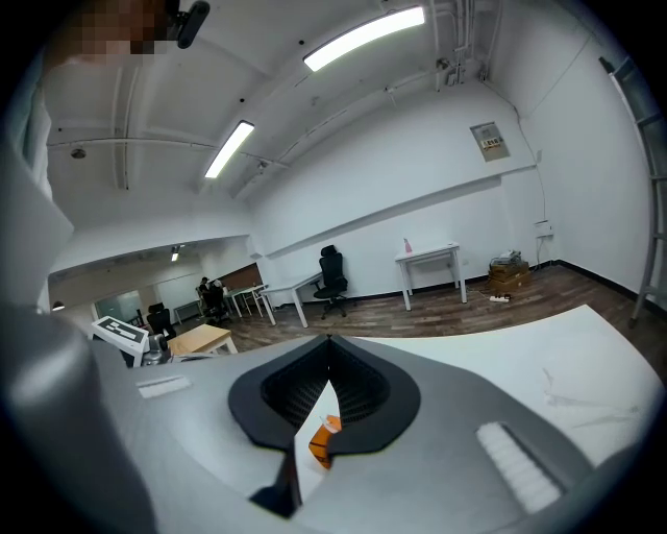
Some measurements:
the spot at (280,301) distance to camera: 3.63 m
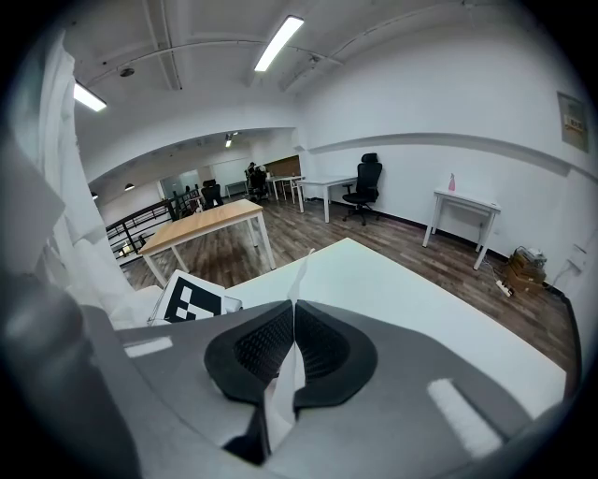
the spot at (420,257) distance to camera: 1.24 m
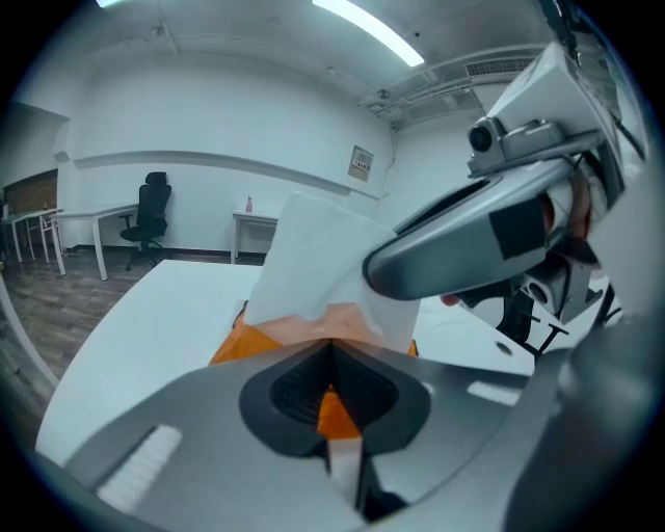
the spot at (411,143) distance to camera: 1.99 m
